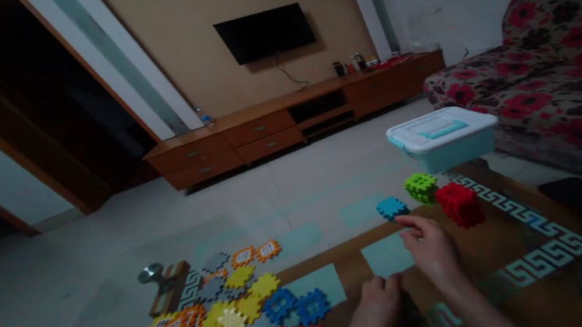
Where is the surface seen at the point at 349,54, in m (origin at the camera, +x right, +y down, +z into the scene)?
(0.545, -1.356, 2.041)

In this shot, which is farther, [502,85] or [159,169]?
[159,169]

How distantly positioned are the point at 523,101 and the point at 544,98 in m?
0.060

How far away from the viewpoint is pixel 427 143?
0.563 metres

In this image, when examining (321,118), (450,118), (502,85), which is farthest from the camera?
(321,118)

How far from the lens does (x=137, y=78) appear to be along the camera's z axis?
1.857m

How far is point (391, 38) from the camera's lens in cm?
205.7

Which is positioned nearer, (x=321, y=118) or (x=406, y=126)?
(x=406, y=126)

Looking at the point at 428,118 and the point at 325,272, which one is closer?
the point at 325,272

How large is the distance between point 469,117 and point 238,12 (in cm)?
193.5

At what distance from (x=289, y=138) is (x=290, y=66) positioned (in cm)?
86.1

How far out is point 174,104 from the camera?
207.2 centimetres

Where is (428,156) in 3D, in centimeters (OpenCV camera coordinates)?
(33.2, -2.0, 57.0)

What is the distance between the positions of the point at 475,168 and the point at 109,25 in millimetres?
2344

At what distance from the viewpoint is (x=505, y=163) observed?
3.434 feet

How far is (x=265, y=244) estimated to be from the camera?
68.6cm

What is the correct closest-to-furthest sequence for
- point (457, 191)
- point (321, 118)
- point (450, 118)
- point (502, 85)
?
point (457, 191) → point (450, 118) → point (502, 85) → point (321, 118)

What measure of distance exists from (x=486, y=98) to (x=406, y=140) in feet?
2.260

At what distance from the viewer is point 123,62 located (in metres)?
1.772

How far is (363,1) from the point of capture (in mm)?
1759

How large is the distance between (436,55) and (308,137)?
155.8 cm

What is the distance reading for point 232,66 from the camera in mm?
1913

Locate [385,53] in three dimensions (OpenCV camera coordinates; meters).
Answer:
(0.949, -1.471, 2.144)
